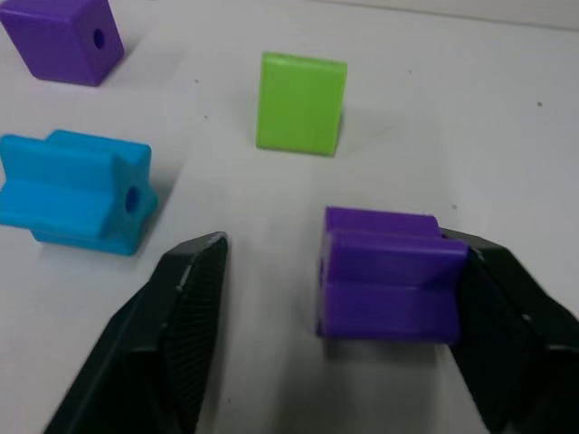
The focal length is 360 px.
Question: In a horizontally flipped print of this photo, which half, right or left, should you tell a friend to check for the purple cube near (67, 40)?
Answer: Right.

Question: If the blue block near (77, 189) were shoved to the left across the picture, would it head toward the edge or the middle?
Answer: The edge.

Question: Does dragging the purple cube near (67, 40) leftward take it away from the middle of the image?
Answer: Yes.

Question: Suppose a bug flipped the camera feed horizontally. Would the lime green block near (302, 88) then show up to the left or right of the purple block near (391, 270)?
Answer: Right.

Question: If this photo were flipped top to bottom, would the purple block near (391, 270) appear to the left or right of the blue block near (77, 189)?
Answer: Right.

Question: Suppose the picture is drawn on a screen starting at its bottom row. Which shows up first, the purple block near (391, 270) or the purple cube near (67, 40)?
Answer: The purple block.

